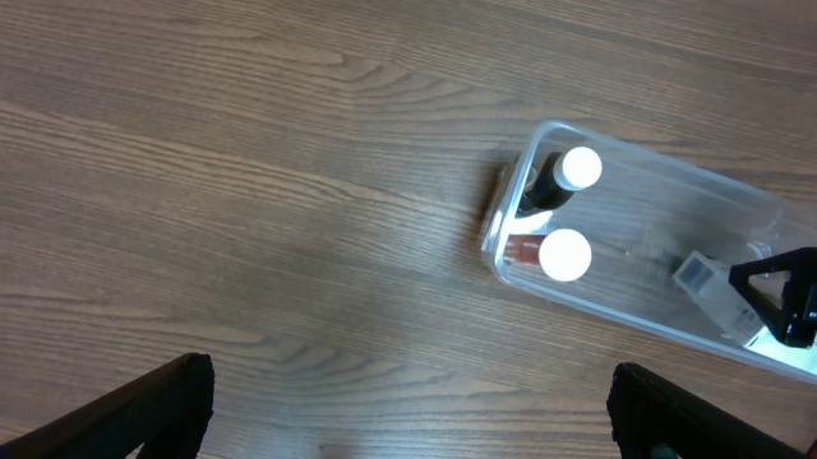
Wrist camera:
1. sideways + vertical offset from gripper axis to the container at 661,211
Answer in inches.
right: 10.2; down: 3.8
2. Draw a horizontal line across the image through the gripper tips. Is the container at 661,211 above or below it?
above
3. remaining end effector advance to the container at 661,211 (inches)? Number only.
12.5
